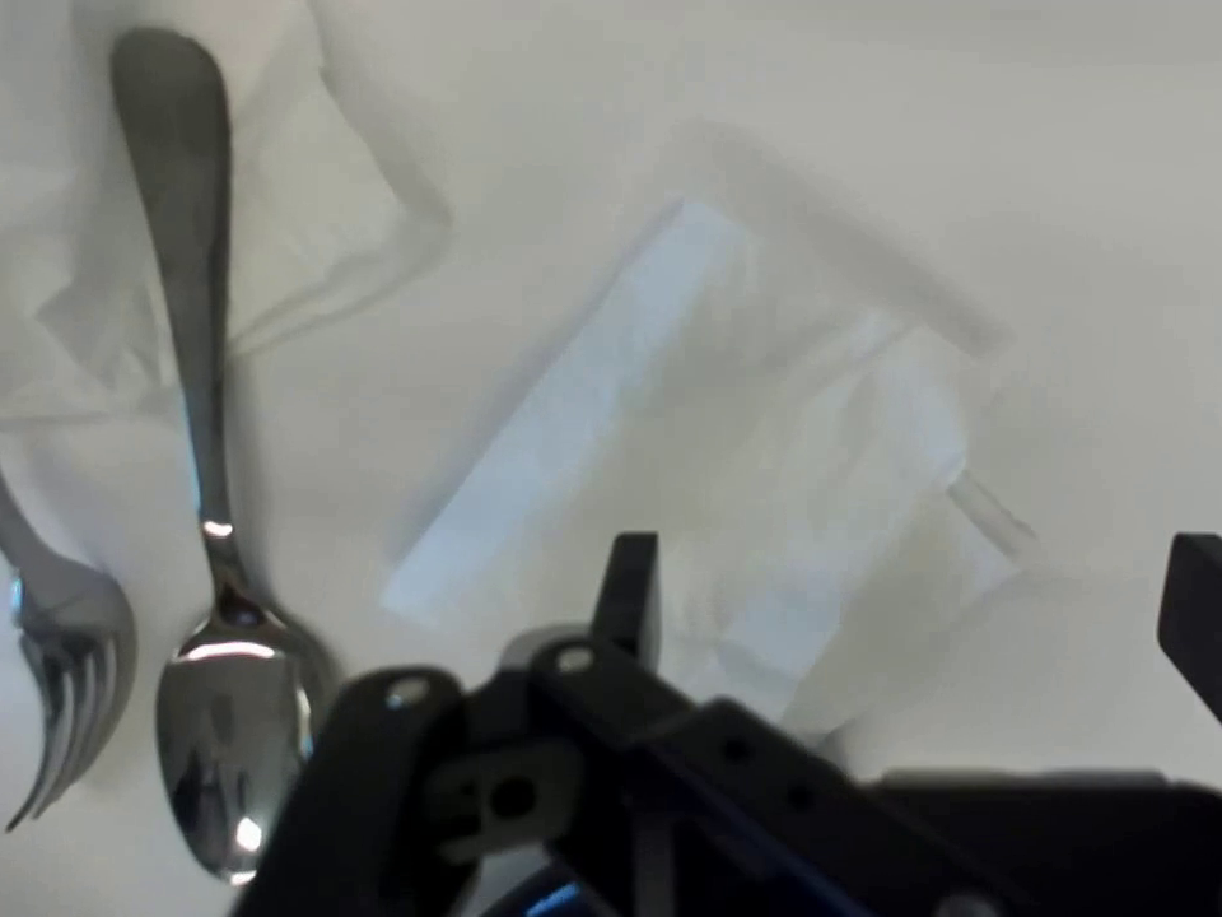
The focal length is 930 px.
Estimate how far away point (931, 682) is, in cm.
23.4
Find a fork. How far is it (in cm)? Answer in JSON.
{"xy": [71, 613], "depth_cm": 19.5}
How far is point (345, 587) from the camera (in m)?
0.212
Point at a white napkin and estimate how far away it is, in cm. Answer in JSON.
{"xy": [751, 409], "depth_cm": 20.4}
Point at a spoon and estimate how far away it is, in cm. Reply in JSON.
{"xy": [247, 679], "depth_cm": 20.0}
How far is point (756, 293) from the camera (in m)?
0.195
